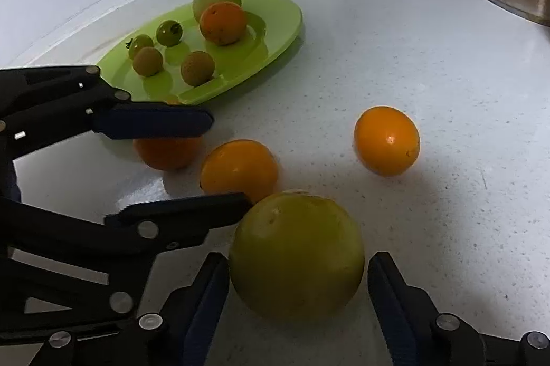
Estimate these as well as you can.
To get to the large yellow-green fruit @ (297, 250), what vertical direction in the photo does the green plate @ (274, 19) need to move in?
1. up
2. down
Answer:
2
Is the green plate @ (274, 19) supposed to come closer to the camera or go farther from the camera to get to the large yellow-green fruit @ (297, 250)?
1. farther
2. closer
Answer:
2
Quick check: is the large yellow-green fruit @ (297, 250) less than 2 cm wide?
1. No
2. Yes
Answer:
1
